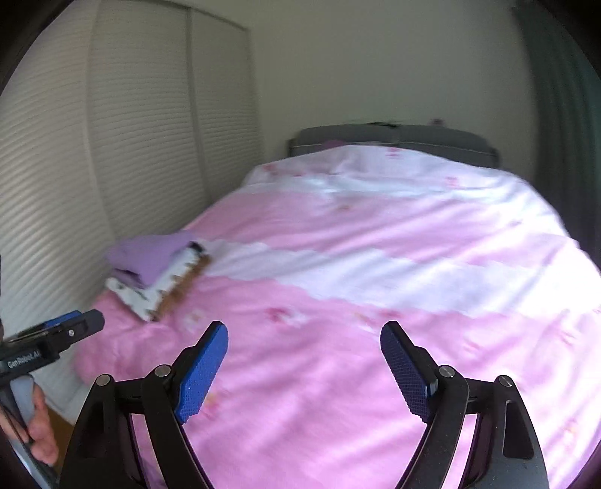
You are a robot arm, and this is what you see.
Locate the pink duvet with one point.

[376, 263]

